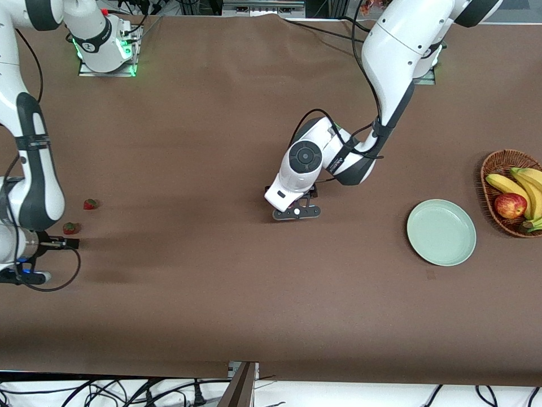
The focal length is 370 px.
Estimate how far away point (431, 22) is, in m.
0.64
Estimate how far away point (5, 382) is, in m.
0.98
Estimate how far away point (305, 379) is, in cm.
95.6
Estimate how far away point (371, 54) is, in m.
0.69
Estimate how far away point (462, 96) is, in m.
1.23
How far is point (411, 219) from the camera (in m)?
1.09
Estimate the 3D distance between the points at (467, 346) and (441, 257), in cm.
24.0
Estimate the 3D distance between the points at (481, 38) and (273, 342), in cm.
126.6
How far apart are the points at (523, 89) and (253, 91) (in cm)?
90.9
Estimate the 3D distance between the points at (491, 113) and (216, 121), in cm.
90.3
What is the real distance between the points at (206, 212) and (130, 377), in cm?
48.4
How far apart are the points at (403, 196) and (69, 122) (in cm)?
108.4
